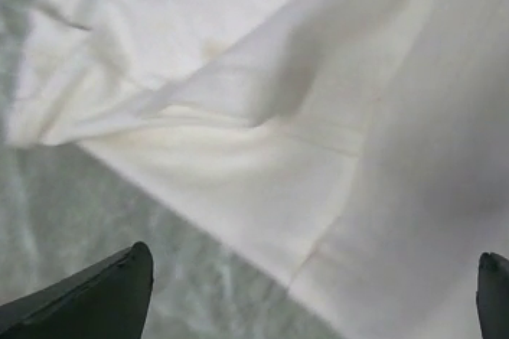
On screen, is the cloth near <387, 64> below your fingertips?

No.

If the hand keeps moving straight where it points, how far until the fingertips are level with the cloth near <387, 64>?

~11.3 centimeters.

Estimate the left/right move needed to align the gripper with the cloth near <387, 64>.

Right by 2.6 centimeters.

